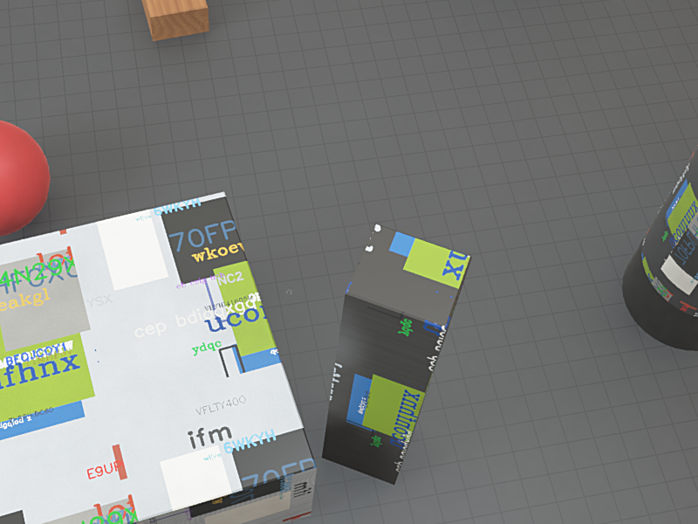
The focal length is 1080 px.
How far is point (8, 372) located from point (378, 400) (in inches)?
7.13

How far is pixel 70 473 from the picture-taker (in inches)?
19.79

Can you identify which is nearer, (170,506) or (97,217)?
(170,506)

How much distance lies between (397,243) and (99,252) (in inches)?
7.51

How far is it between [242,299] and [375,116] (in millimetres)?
213

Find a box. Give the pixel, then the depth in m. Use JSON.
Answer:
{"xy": [389, 348], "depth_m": 0.459}

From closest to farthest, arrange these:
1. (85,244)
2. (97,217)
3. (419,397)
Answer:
(419,397), (85,244), (97,217)

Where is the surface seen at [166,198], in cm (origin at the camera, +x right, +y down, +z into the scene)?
(-11.4, -4.0, 67.4)

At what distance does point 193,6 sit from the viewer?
72.3 centimetres

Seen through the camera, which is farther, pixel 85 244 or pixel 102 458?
pixel 85 244

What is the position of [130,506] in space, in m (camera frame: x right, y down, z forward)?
(-0.101, 0.112, 0.497)

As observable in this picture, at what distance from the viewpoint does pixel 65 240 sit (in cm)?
56.5

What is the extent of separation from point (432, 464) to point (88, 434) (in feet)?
0.633

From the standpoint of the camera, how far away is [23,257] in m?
0.559

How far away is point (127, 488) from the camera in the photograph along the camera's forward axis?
0.501 m

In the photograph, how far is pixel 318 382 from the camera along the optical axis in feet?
2.031

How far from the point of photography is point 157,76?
723mm

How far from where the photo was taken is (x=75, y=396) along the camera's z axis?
1.713 feet
